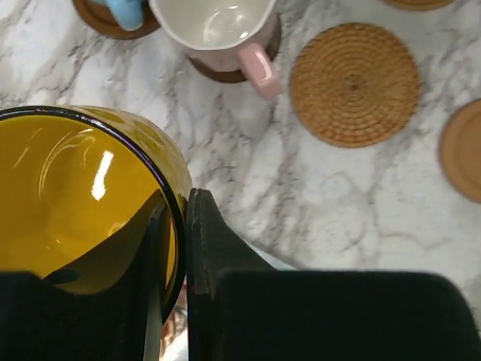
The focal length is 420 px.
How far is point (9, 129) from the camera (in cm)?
14.3
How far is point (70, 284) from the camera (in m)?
0.069
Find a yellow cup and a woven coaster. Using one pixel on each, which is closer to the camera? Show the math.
Yellow cup: pixel (32, 185), depth ≈ 17.6 cm
Woven coaster: pixel (355, 79), depth ≈ 35.5 cm
Depths: 17.6 < 35.5
Closer to the camera: yellow cup
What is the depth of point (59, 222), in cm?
18.4
